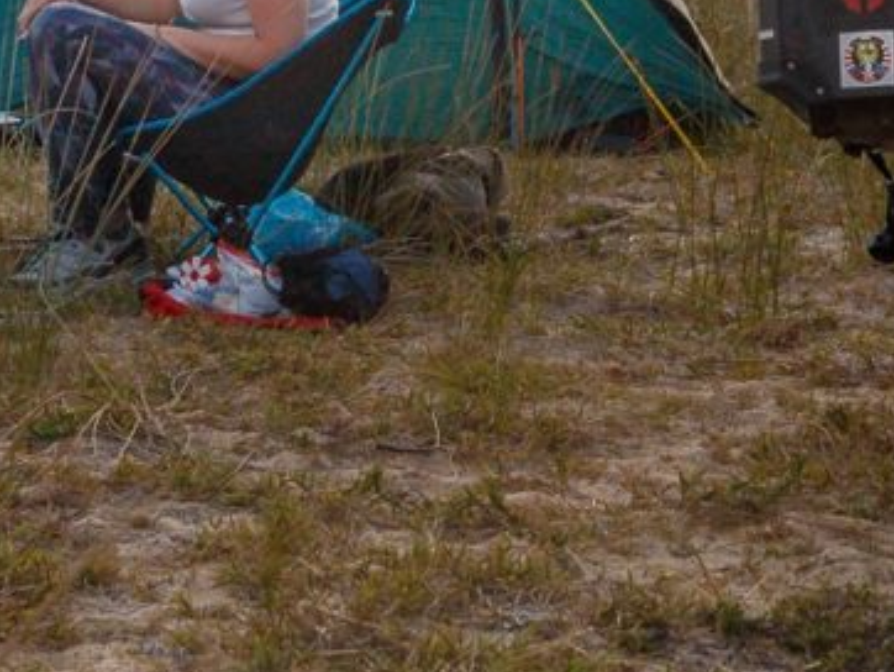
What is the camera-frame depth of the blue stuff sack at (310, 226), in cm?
608.6
